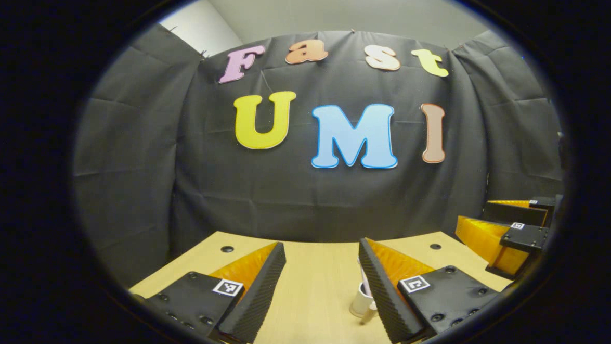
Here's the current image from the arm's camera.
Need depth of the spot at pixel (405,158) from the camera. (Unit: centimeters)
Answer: 65.4 cm
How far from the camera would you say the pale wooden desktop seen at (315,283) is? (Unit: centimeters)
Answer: 41.1 cm
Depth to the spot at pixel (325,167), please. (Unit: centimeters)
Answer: 70.7 cm
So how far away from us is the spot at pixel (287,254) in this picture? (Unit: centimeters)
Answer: 61.1 cm
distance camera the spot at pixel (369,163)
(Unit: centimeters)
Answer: 67.9 cm
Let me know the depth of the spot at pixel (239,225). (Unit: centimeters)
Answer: 78.2 cm
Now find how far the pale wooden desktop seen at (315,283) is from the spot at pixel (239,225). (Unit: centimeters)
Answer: 53.2 cm
